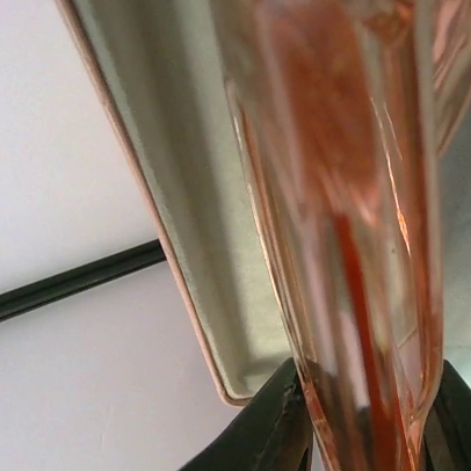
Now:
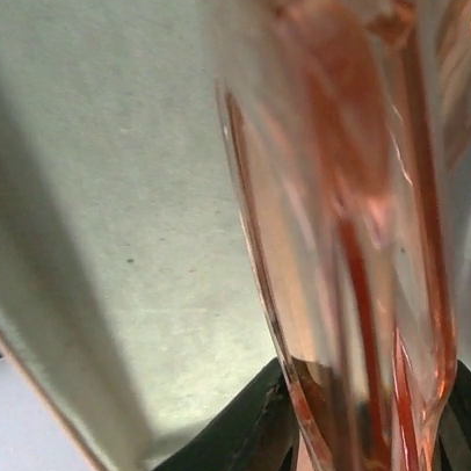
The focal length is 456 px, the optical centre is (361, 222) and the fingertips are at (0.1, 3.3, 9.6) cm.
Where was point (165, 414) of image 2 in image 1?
[263, 341]
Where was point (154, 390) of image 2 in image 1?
[258, 319]
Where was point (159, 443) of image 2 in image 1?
[254, 365]
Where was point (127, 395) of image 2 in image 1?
[237, 321]
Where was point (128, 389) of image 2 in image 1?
[238, 316]
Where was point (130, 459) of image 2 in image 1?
[235, 375]
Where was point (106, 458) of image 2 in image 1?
[222, 369]
